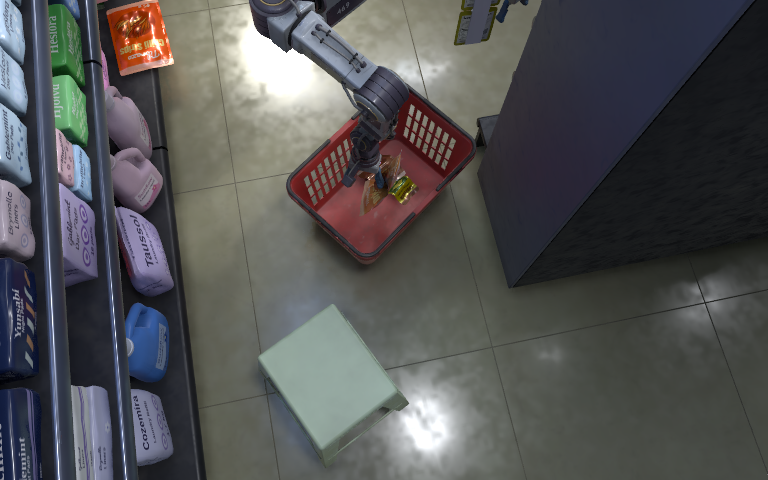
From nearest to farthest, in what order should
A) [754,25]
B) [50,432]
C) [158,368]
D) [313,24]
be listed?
1. [754,25]
2. [50,432]
3. [313,24]
4. [158,368]

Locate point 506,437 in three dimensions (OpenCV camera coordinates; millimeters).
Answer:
(311, 501, 1662)

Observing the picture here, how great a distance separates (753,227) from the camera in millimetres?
1690

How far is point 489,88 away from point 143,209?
105.3 centimetres

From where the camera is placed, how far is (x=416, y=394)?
1.691 meters

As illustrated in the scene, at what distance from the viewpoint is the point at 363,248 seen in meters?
1.807

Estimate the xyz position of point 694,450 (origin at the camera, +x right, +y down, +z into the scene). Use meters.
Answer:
(0.787, 0.534, 1.661)

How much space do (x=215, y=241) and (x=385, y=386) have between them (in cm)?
68.0

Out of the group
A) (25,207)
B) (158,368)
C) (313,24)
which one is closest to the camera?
(25,207)

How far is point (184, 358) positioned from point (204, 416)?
170 millimetres

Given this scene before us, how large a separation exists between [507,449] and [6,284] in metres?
1.216

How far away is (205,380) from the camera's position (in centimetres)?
169.1

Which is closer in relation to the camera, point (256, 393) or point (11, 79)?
point (11, 79)

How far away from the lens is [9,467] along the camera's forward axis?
81.9cm

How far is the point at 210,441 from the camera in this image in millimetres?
1644

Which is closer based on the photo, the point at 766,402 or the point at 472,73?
the point at 766,402

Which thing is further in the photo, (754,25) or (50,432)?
(50,432)

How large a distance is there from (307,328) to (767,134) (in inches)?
37.87

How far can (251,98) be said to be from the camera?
6.400 ft

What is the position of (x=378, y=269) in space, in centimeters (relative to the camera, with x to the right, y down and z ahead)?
(-1.5, 8.1, 179.3)

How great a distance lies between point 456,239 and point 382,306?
28.1 cm

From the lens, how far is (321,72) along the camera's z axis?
198.3 cm

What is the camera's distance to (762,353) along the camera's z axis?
5.714 feet
